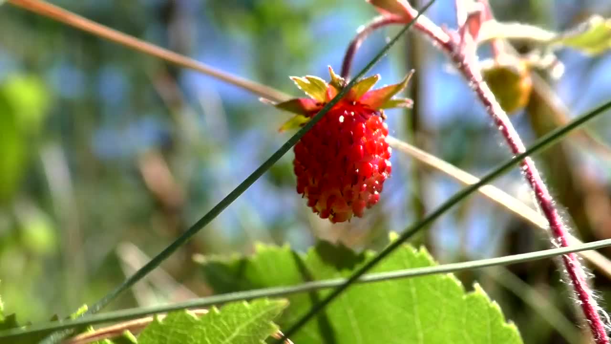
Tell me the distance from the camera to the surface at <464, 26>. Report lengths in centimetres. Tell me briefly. 10.3 cm.
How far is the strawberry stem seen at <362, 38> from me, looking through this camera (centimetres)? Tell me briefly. Estimated at 10.2 cm.
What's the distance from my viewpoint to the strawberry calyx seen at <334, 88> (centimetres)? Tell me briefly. It's roughly 9.9 cm from the lens.
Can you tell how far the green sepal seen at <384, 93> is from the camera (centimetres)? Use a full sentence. The camera is 10.1 cm from the green sepal seen at <384, 93>.
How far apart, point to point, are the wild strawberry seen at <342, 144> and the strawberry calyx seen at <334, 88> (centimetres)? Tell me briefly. Looks like 0.6 cm.
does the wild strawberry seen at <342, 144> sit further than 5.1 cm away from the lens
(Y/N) Y
